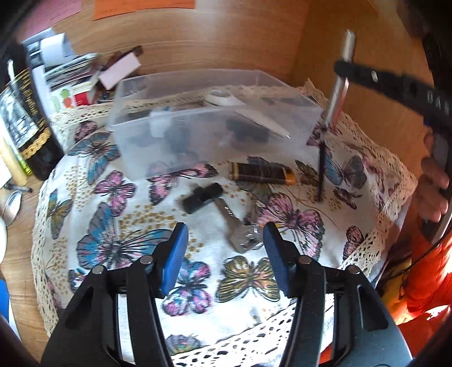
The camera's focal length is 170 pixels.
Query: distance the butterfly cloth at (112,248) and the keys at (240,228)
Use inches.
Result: 4.7in
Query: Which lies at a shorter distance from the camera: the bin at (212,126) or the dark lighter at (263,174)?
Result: the bin
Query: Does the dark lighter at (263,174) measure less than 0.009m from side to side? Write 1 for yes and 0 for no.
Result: 0
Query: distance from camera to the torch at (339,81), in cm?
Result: 10.9cm
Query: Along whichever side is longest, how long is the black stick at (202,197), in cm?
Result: 4.6cm
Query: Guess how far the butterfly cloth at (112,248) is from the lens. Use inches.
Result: 4.7in
